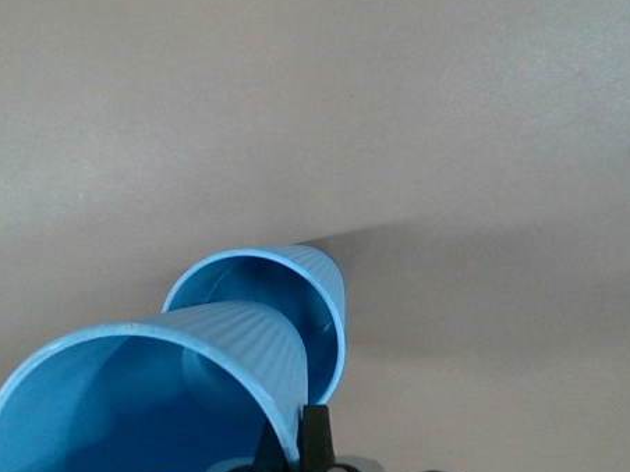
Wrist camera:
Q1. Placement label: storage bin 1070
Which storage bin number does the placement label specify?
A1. The placement label specifies storage bin 1070.

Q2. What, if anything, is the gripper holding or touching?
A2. The gripper appears to be holding a blue cup.

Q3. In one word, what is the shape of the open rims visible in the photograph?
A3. Round

Q4. The held cup located at <138, 430> is how far from the camera? Measure in cm.
A4. 20.3 centimetres

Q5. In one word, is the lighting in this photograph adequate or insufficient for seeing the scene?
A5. Adequate

